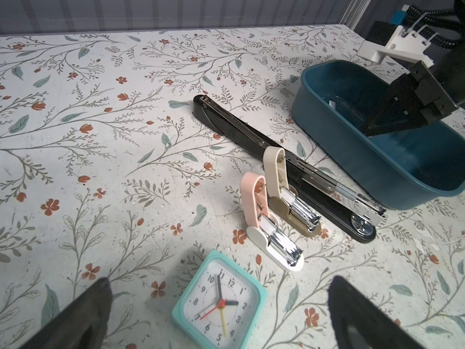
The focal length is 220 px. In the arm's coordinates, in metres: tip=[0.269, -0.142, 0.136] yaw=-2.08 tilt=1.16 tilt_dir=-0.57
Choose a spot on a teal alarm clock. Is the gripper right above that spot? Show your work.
Teal alarm clock: at (219, 306)
Going straight down, the gripper lands at: (197, 321)
Offset right in the image: about 0.017 m
Offset up in the image: about 0.010 m
Image right, in the arm's axes = (cos(yaw), sin(yaw)) = (cos(-2.08), sin(-2.08)) = (-0.487, -0.873)
Image up, in the arm's axes = (-sin(yaw), cos(yaw)) = (0.873, -0.487)
Move = offset right * image right + offset up * image up = 0.017 * (-0.487, -0.873) + 0.010 * (0.873, -0.487) = (0.000, -0.020) m
New position = tip + move = (0.269, -0.142) + (0.000, -0.020) = (0.269, -0.162) m
Distance to move = sqrt(0.000^2 + (-0.020)^2) = 0.02000 m
Lined up (within 0.02 m)? 0.02000 >= 0.02, so no
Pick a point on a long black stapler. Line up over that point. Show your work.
Long black stapler: at (323, 202)
Going straight down, the gripper lands at: (197, 321)
Offset right in the image: about 0.151 m
Offset up in the image: about 0.119 m
Image right, in the arm's axes = (cos(yaw), sin(yaw)) = (cos(-2.08), sin(-2.08)) = (-0.487, -0.873)
Image up, in the arm's axes = (-sin(yaw), cos(yaw)) = (0.873, -0.487)
Move = offset right * image right + offset up * image up = 0.151 * (-0.487, -0.873) + 0.119 * (0.873, -0.487) = (0.030, -0.190) m
New position = tip + move = (0.269, -0.142) + (0.030, -0.190) = (0.299, -0.332) m
Distance to move = sqrt(0.030^2 + (-0.190)^2) = 0.192 m
Lined up before moving (within 0.02 m)? 0.192 >= 0.02, so no
